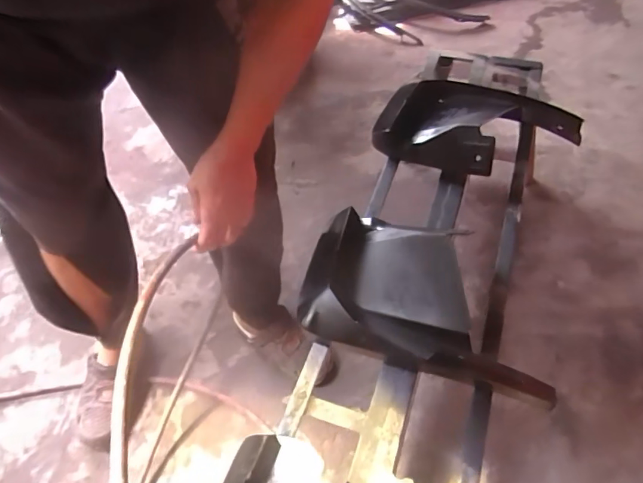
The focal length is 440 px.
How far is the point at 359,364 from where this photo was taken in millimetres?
992

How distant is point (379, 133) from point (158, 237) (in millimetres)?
708

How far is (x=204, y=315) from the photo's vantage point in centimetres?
107.4

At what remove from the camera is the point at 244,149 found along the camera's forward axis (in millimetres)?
601

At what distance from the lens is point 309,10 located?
1.420 ft

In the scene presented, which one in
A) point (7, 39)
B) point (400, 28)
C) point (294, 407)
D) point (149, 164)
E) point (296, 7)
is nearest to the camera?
point (296, 7)

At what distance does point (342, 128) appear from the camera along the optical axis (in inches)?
57.30

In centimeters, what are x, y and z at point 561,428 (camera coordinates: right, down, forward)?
(48.1, 37.3, 85.9)

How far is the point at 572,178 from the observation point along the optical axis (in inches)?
47.35

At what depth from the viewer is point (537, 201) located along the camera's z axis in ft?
3.839

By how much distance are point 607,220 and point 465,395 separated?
2.080ft

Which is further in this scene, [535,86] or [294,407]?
[535,86]

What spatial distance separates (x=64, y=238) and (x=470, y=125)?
69.9 cm

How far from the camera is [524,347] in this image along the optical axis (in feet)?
3.262

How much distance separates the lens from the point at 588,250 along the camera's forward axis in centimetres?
107.9

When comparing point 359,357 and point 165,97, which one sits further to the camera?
point 359,357

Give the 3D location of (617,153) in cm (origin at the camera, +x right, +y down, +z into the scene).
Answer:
(89.2, -26.4, 125.4)

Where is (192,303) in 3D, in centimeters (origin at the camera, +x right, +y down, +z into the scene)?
(-30.8, 14.7, 109.5)

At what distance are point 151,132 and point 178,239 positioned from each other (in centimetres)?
49.9

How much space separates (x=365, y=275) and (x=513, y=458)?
1.592 feet

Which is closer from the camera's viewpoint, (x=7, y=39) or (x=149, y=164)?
(x=7, y=39)

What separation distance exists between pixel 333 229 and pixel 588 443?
65.6 cm

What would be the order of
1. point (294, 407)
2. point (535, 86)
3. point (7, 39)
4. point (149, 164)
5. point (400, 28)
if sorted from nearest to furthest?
point (7, 39), point (294, 407), point (535, 86), point (149, 164), point (400, 28)
